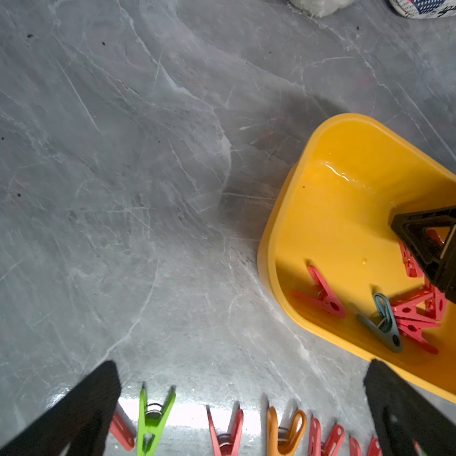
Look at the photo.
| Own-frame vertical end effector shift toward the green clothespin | down |
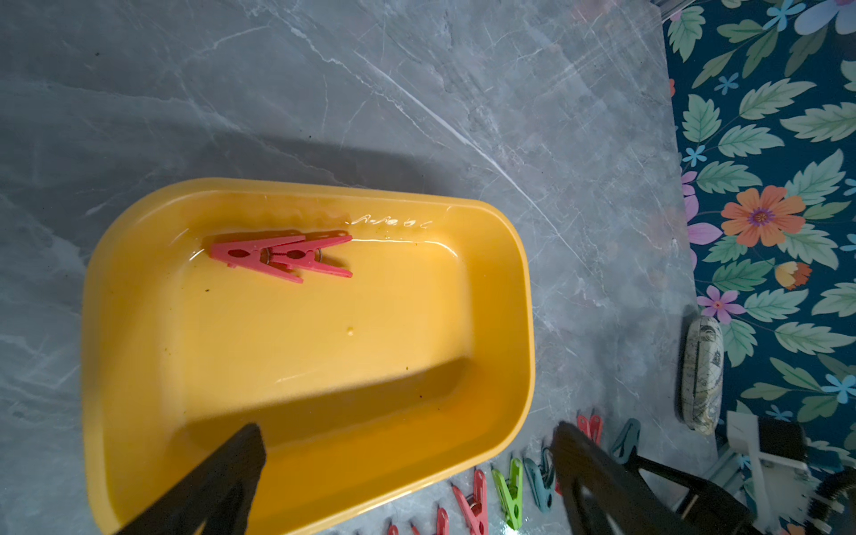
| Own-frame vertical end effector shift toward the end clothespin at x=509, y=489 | down |
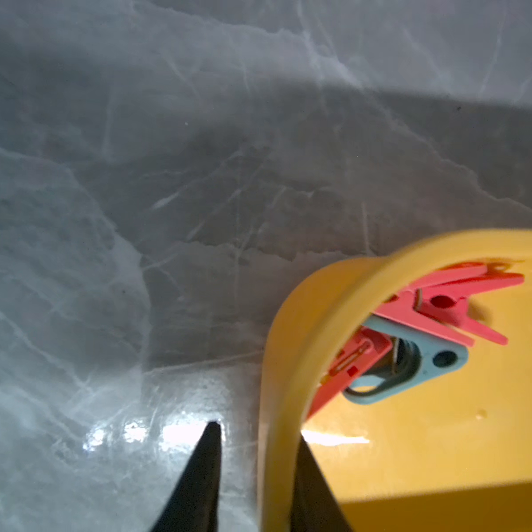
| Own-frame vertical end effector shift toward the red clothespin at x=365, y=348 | up |
